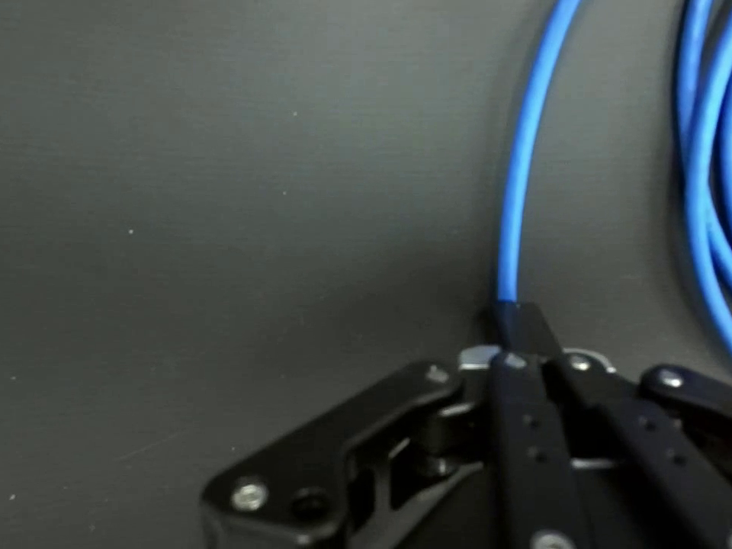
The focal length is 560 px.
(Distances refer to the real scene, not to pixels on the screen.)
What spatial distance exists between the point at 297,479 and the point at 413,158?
0.107m

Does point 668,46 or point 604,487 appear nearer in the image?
point 604,487

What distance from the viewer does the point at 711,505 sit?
0.237 ft

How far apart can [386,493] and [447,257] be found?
0.275ft

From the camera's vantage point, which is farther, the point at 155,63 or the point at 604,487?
the point at 155,63

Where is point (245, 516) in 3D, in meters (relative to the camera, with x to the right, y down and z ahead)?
(-0.017, 0.035, 0.083)

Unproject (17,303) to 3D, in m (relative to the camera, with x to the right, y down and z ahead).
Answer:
(-0.115, 0.010, 0.198)

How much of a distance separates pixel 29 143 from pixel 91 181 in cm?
2.1

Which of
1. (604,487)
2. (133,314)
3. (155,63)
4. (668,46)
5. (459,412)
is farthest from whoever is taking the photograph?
(133,314)

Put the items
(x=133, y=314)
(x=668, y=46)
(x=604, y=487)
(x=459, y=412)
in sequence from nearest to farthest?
(x=604, y=487) → (x=459, y=412) → (x=668, y=46) → (x=133, y=314)

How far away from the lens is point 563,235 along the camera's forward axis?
6.61 inches

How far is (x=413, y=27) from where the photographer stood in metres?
0.160

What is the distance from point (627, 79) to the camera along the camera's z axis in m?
0.155

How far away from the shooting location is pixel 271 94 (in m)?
0.170

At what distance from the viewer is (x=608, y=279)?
170 millimetres

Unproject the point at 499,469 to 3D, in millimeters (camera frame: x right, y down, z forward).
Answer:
(21, 30, 85)

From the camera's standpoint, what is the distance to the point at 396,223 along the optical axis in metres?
0.174

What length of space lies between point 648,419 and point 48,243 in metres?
0.183

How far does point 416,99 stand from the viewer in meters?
0.164

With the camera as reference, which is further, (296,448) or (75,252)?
(75,252)

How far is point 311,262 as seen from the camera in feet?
0.593

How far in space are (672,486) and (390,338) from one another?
0.370 ft

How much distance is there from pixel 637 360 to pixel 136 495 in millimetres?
182
